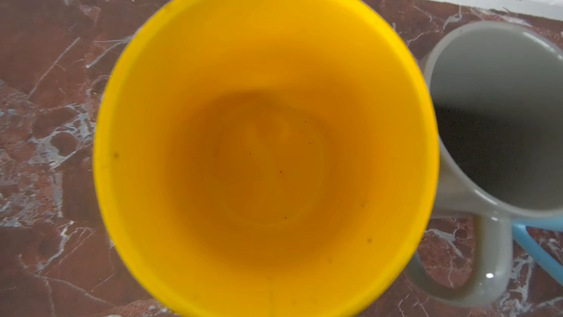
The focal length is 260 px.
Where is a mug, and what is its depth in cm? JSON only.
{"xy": [518, 111], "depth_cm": 13.6}
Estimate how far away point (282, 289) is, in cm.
7.2
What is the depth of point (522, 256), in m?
0.206
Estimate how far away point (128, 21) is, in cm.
22.8
